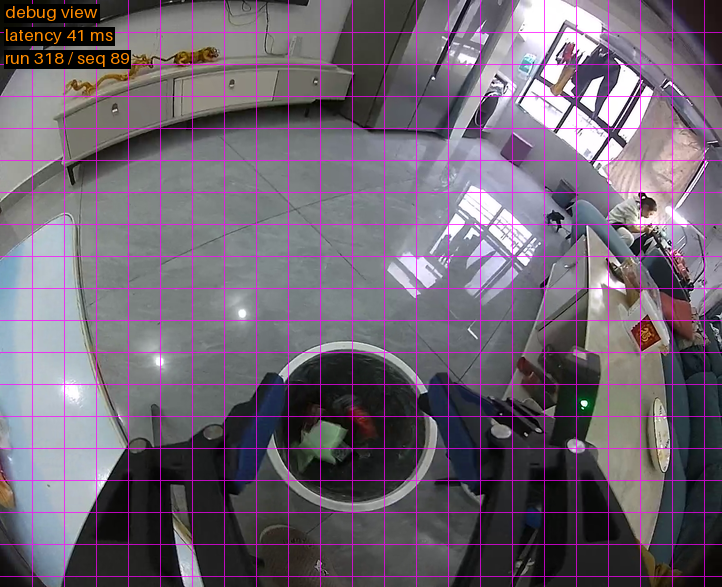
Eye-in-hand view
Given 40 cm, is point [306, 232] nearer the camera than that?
no
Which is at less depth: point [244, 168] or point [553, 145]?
point [244, 168]
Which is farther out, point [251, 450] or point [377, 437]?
point [377, 437]
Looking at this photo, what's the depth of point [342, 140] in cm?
143.4 cm
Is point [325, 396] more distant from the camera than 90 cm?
no
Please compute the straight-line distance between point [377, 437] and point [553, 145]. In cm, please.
370.8 cm
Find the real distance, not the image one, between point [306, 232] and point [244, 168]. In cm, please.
48.1 cm
